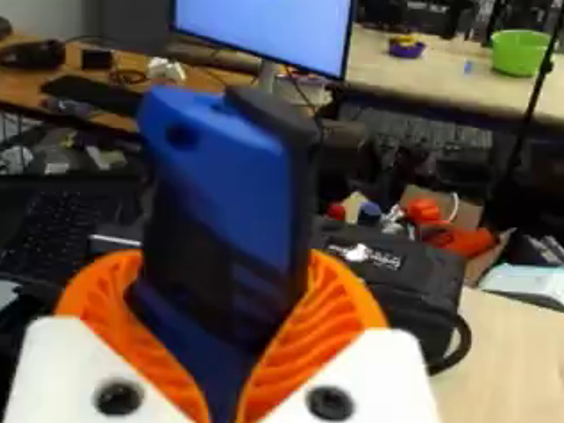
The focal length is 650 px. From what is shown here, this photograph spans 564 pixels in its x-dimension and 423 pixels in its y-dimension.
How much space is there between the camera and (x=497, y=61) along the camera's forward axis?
8.149ft

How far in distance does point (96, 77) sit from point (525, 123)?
1210 millimetres

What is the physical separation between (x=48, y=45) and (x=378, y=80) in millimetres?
1051

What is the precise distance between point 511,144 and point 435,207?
5.206 ft

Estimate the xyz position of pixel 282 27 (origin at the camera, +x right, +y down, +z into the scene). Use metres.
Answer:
(-0.003, -0.420, 1.498)

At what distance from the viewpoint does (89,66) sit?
1.82 metres

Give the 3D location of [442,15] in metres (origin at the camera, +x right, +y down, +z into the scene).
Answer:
(1.061, -1.324, 4.556)

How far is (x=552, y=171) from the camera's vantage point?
8.336ft

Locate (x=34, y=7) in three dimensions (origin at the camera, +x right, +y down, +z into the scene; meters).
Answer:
(-1.129, -0.935, 2.871)

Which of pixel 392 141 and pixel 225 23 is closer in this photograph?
pixel 225 23

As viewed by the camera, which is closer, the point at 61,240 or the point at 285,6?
the point at 61,240

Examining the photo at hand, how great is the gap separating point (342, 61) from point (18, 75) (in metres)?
0.88

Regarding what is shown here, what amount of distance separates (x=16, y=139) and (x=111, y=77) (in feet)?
4.79

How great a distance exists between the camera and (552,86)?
7.830 feet

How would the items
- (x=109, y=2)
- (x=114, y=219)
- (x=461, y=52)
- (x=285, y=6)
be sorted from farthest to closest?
(x=109, y=2)
(x=461, y=52)
(x=285, y=6)
(x=114, y=219)

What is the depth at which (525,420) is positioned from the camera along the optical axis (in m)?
0.68

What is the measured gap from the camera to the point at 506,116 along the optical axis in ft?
6.92

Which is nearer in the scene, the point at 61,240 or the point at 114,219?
the point at 61,240

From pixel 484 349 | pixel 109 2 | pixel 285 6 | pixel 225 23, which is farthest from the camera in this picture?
pixel 109 2

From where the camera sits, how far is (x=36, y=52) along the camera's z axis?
1.76 meters

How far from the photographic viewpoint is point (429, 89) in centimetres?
217.8

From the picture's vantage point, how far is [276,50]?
152.8 centimetres

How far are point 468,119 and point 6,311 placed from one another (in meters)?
1.93
